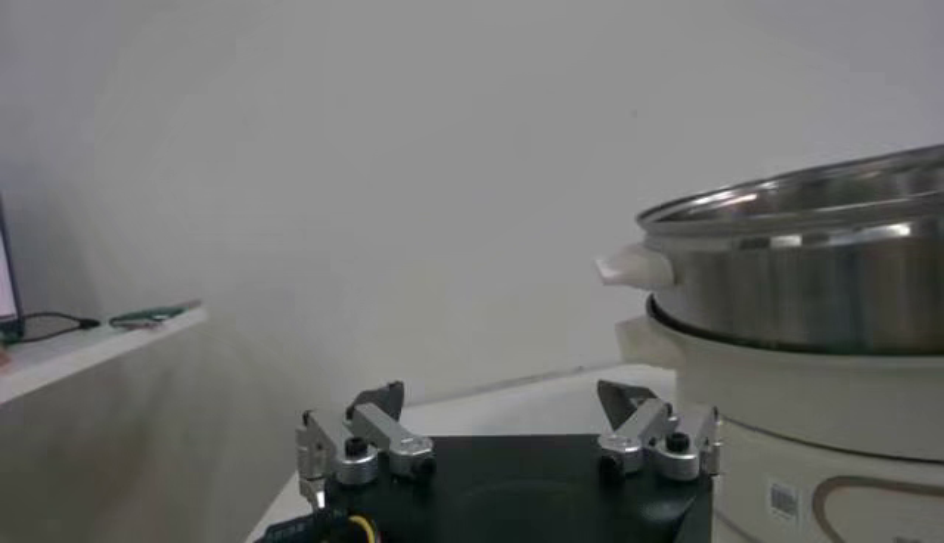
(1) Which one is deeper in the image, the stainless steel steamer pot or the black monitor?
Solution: the black monitor
